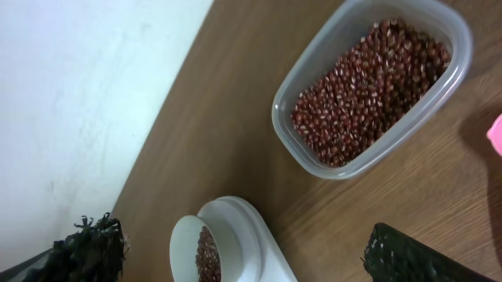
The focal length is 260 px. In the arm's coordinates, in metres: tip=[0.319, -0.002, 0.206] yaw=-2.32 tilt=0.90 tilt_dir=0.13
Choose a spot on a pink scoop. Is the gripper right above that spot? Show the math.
Pink scoop: at (494, 134)
Spot straight below the gripper: (402, 191)
Error right in the image: about 0.069 m
Error up in the image: about 0.051 m
Image right, in the arm's axes = (cos(yaw), sin(yaw)) = (cos(-2.32), sin(-2.32)) = (-0.681, -0.732)
Image up, in the arm's axes = (-sin(yaw), cos(yaw)) = (0.732, -0.681)
Move = error right * image right + error up * image up = 0.069 * (-0.681, -0.732) + 0.051 * (0.732, -0.681) = (-0.010, -0.085) m
Goal = tip + move = (0.319, -0.002) + (-0.010, -0.085) = (0.309, -0.087) m
Distance to move = sqrt((-0.010)^2 + (-0.085)^2) = 0.086 m
Lined up (within 0.02 m)? 0.086 >= 0.02, so no
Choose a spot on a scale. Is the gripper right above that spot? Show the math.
Scale: at (265, 269)
Spot straight below the gripper: (402, 191)
Error right in the image: about -0.155 m
Error up in the image: about -0.110 m
Image right, in the arm's axes = (cos(yaw), sin(yaw)) = (cos(-2.32), sin(-2.32)) = (-0.681, -0.732)
Image up, in the arm's axes = (-sin(yaw), cos(yaw)) = (0.732, -0.681)
Move = error right * image right + error up * image up = -0.155 * (-0.681, -0.732) + (-0.110) * (0.732, -0.681) = (0.025, 0.188) m
Goal = tip + move = (0.319, -0.002) + (0.025, 0.188) = (0.344, 0.186) m
Distance to move = sqrt(0.025^2 + 0.188^2) = 0.190 m
Lined up (within 0.02 m)? 0.190 >= 0.02, so no
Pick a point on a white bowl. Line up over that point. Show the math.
White bowl: at (189, 226)
Spot straight below the gripper: (402, 191)
Error right in the image: about -0.266 m
Error up in the image: about -0.067 m
Image right, in the arm's axes = (cos(yaw), sin(yaw)) = (cos(-2.32), sin(-2.32)) = (-0.681, -0.732)
Image up, in the arm's axes = (-sin(yaw), cos(yaw)) = (0.732, -0.681)
Move = error right * image right + error up * image up = -0.266 * (-0.681, -0.732) + (-0.067) * (0.732, -0.681) = (0.132, 0.240) m
Goal = tip + move = (0.319, -0.002) + (0.132, 0.240) = (0.451, 0.238) m
Distance to move = sqrt(0.132^2 + 0.240^2) = 0.274 m
Lined up before the move (within 0.02 m)? 0.274 >= 0.02, so no
